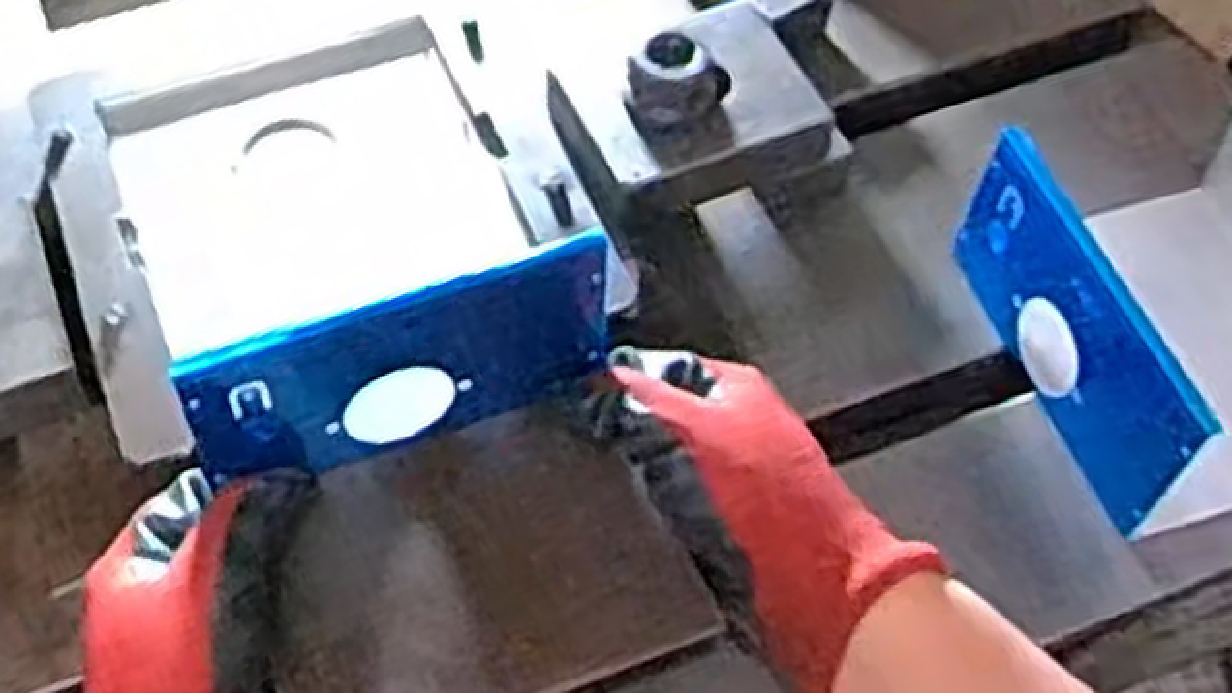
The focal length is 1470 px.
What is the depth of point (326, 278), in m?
0.521
